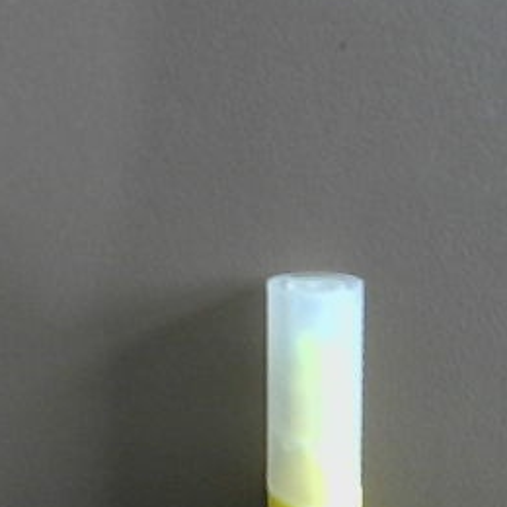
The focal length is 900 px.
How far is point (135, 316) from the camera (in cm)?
15.3
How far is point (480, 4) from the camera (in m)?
0.15
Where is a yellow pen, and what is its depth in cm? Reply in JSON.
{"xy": [311, 309], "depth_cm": 14.3}
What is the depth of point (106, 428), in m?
0.15
